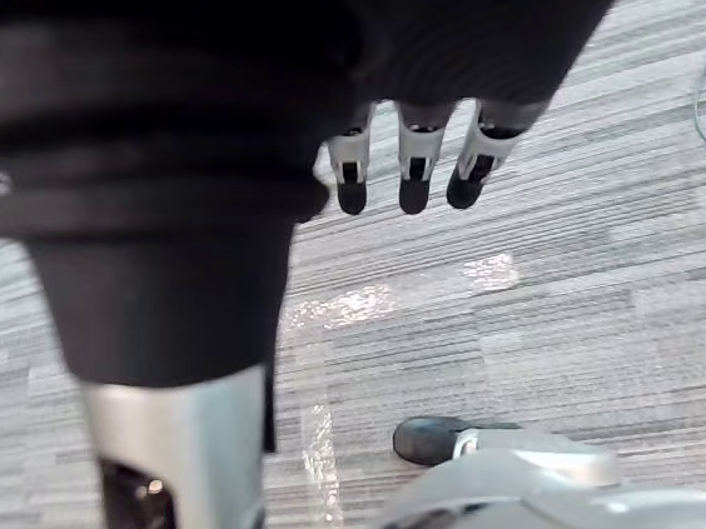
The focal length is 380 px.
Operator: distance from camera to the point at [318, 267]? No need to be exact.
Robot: 670 mm
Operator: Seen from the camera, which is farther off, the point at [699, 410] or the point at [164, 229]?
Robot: The point at [699, 410]
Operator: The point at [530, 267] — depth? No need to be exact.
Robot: 563 mm
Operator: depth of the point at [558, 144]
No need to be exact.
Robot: 603 mm
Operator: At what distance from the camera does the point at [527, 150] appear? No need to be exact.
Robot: 616 mm
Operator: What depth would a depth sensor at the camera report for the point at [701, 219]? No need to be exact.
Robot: 516 mm
